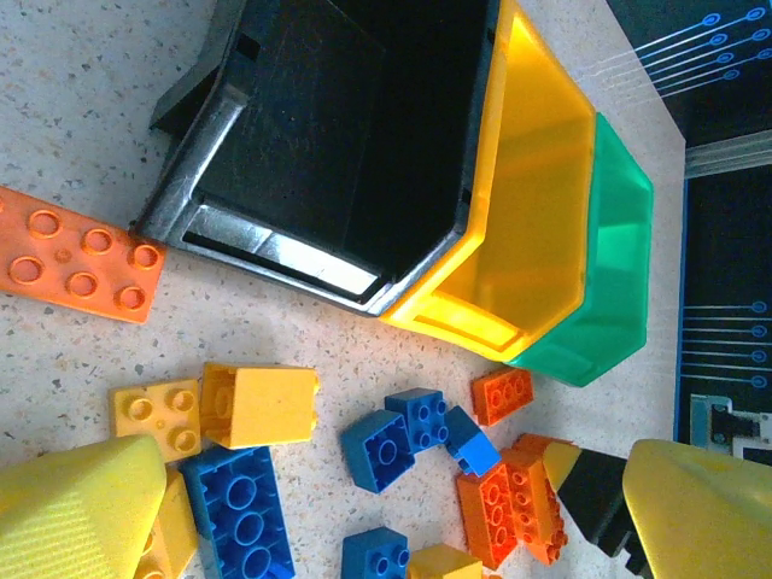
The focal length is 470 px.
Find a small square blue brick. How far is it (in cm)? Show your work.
Pixel: (376, 554)
Edge pixels: (343, 553), (409, 553)
Size in pixels = 409 - 343 = 66 px
Real size ≈ 3.7 cm
Depth = focal length * real size / size in pixels = 470 * 3.7 / 66 = 26.3 cm
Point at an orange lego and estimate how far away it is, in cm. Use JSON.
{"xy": [502, 392], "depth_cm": 34.6}
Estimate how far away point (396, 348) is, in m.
0.290
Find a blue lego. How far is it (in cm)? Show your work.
Pixel: (232, 483)
Edge pixels: (197, 524), (280, 506)
Size in pixels = sqrt((280 - 197)^2 + (524 - 506)^2) = 85 px
Real size ≈ 3.5 cm
Depth = focal length * real size / size in pixels = 470 * 3.5 / 85 = 19.4 cm
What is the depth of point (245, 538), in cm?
19.5
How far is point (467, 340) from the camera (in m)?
0.284
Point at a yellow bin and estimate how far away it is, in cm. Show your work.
Pixel: (508, 284)
Edge pixels: (467, 348), (570, 77)
Size in pixels = sqrt((570 - 467)^2 + (348 - 77)^2) = 290 px
Real size ≈ 18.2 cm
Depth = focal length * real size / size in pixels = 470 * 18.2 / 290 = 29.5 cm
